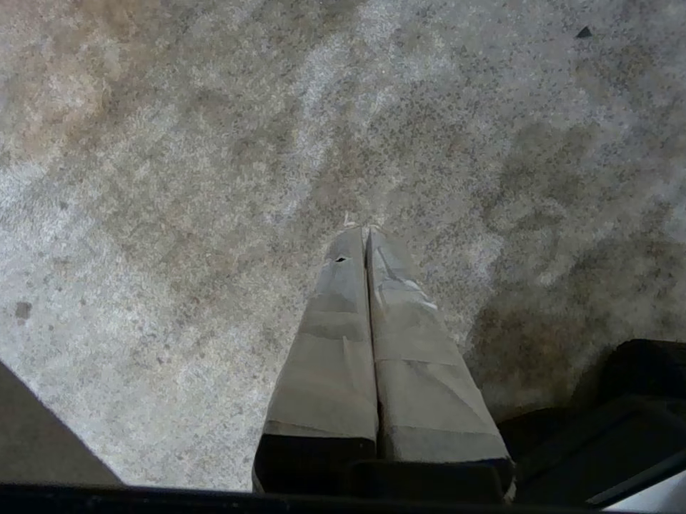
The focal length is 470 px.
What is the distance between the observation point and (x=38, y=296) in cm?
52.0

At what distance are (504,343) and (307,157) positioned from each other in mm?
307

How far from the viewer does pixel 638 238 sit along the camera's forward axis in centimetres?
51.5

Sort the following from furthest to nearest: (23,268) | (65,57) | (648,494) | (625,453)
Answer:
(23,268) > (65,57) > (625,453) > (648,494)

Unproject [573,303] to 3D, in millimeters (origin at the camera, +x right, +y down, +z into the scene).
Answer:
(257, 52, 528)

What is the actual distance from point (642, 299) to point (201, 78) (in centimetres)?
53.8

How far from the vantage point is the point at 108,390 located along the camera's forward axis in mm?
542

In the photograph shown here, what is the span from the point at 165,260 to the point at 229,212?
94 mm

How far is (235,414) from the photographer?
0.550m

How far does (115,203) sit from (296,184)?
20.4 cm

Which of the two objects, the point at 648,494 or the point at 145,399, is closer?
the point at 648,494

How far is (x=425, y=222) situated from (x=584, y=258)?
0.588 feet

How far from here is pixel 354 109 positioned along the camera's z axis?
1.598ft

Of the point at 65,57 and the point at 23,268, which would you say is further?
the point at 23,268

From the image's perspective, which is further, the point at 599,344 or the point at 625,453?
the point at 599,344

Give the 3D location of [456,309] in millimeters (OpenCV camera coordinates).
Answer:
(128, 60, 528)

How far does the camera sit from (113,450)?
0.558 meters

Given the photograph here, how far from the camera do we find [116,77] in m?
0.477

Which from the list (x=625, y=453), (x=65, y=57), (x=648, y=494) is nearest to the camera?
(x=648, y=494)

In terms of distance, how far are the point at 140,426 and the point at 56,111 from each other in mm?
379

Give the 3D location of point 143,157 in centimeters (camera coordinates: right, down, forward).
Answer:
(-21.7, -10.8, 49.2)

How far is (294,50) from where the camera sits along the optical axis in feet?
1.560

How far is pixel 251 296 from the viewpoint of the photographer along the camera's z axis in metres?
0.522
